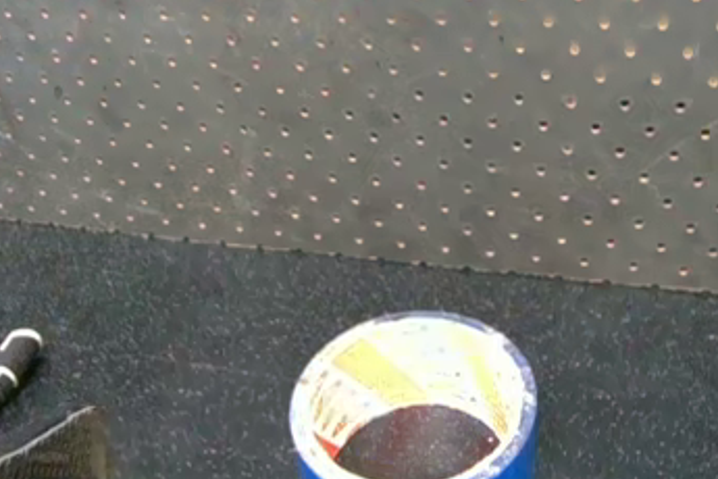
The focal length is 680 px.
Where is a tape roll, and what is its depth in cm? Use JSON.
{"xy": [415, 394], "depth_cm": 30.3}
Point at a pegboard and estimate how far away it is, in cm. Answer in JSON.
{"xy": [687, 63], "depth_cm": 31.4}
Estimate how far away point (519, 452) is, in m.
0.227
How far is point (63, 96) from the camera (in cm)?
41.0
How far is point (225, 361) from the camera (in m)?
0.339
